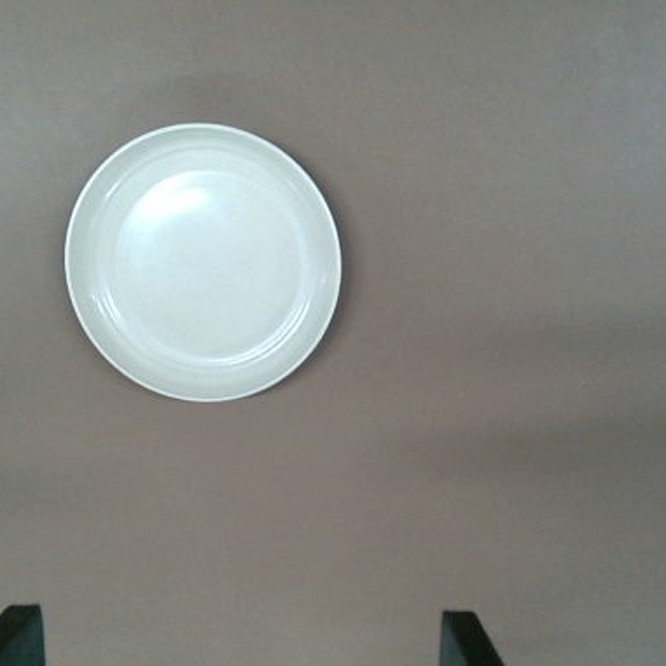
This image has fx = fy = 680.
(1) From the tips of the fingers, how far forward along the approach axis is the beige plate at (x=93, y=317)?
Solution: 13.8 inches.
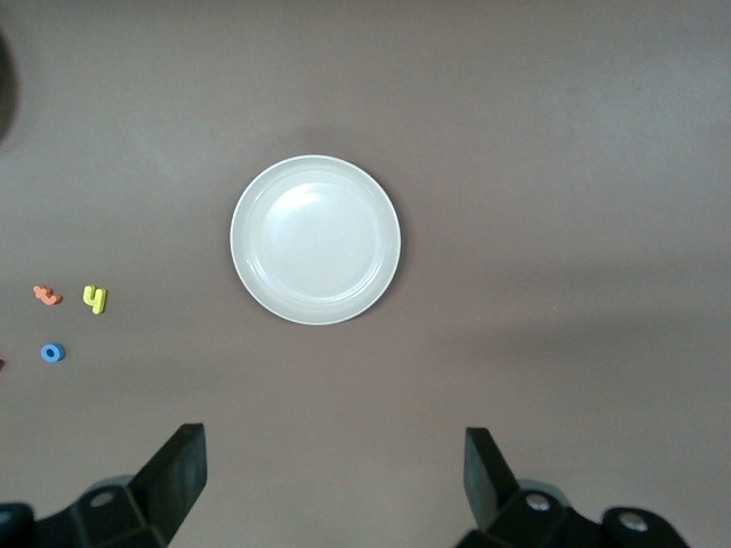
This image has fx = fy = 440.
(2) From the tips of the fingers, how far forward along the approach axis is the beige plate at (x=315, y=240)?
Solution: 14.9 inches.
